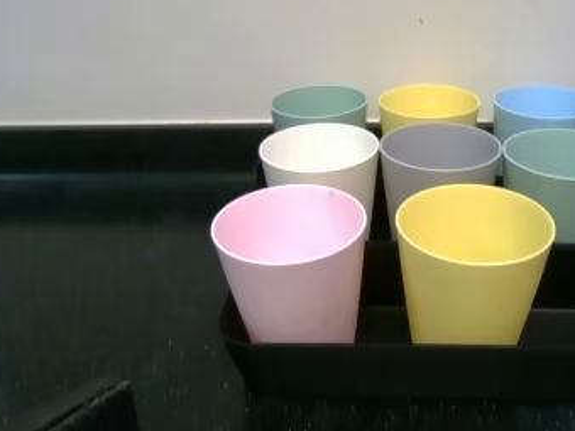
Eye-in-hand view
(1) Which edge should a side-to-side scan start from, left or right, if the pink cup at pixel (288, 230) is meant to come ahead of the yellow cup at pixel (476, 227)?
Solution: Left.
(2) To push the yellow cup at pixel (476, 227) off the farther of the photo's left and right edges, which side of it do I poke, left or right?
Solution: Right.
